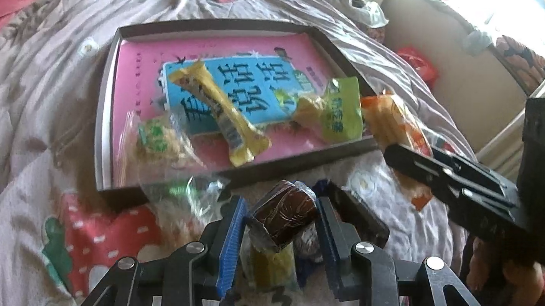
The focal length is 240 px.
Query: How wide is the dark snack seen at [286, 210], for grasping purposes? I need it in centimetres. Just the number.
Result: 2.4
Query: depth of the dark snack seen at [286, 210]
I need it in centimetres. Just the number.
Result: 10.8
